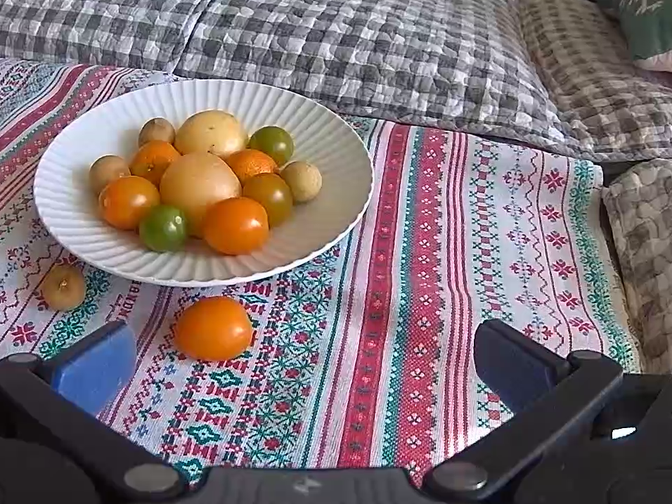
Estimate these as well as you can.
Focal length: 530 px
Which half of the photo could be discarded by mistake without losing the orange tomato located at column 212, row 330, right or left? right
Is a leftward sweep from the image centre the one that risks meeting the orange tomato located at column 212, row 330? yes
